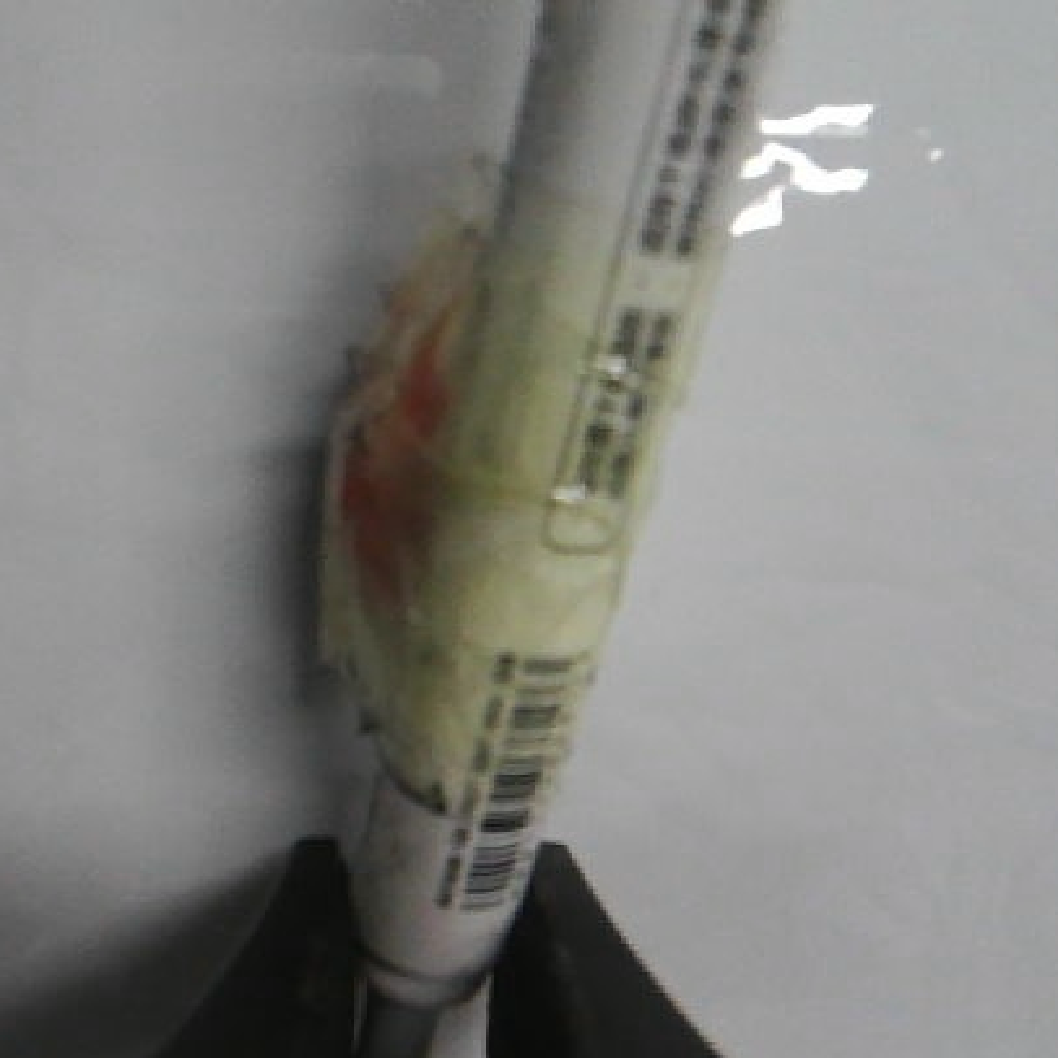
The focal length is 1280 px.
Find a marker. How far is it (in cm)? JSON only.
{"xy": [497, 440], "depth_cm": 8.2}
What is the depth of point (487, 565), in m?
0.09
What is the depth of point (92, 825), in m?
0.12
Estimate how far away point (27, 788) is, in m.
0.12
